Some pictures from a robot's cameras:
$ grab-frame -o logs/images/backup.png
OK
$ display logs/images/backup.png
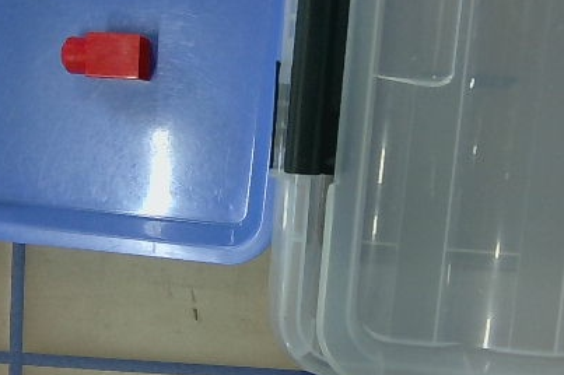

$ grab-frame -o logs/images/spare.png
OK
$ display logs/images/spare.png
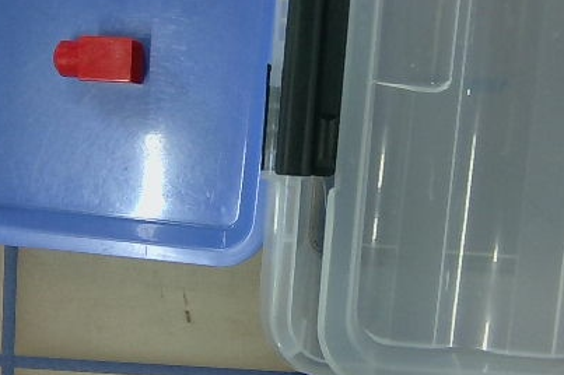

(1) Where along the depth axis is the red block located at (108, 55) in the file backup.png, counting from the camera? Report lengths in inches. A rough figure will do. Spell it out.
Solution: eighteen inches
